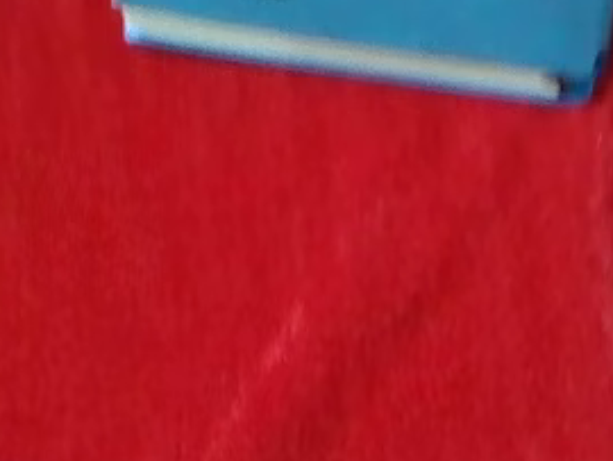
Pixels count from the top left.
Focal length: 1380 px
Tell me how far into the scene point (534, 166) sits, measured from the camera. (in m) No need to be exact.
approx. 0.42 meters
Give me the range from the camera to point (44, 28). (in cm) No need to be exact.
approx. 46 centimeters
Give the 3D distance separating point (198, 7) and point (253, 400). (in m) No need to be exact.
approx. 0.13 meters
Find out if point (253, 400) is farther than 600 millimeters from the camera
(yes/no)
no
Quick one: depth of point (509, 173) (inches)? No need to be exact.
approx. 17 inches
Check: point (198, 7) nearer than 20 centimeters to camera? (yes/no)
no
